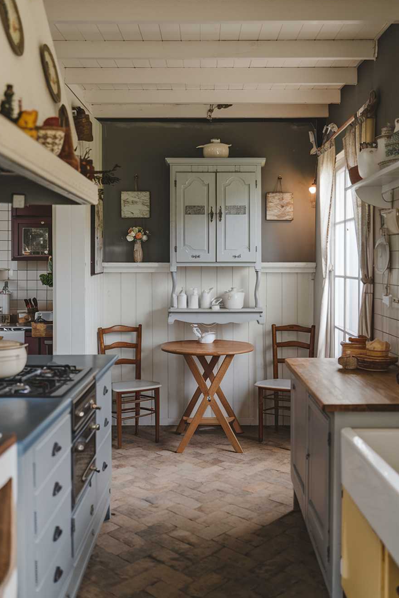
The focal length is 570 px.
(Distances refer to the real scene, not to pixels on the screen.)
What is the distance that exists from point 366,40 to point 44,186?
2.39 meters

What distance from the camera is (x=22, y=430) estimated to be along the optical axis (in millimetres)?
1869

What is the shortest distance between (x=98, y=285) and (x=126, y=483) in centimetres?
186

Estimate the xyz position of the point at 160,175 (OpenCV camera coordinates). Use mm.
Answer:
(-364, -1163, 5346)

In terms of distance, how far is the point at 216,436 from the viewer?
5.10 meters

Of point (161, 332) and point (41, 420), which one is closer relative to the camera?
point (41, 420)

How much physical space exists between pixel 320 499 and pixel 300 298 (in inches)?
115

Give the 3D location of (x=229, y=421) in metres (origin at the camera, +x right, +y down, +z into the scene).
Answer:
(0.26, 1.05, 4.93)

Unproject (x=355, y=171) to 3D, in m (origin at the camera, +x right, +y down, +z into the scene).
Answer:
(0.97, -0.80, 3.53)

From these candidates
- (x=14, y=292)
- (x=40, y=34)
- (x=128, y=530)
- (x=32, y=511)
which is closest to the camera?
(x=32, y=511)

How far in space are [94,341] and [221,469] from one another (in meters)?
1.60

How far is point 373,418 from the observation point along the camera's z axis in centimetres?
240

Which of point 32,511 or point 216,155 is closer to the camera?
point 32,511

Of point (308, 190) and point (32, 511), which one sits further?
point (308, 190)

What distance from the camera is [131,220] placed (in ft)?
17.6

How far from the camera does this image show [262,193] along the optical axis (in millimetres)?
5359

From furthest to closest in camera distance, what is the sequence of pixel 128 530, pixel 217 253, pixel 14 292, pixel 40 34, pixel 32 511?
pixel 14 292 > pixel 217 253 > pixel 128 530 > pixel 40 34 > pixel 32 511

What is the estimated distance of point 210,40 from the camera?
143 inches

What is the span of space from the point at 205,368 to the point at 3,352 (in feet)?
8.34

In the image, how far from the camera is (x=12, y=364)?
8.36ft

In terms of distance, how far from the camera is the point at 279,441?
4.92 metres

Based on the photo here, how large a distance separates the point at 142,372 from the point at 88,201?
9.27ft

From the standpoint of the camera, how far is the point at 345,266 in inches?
182
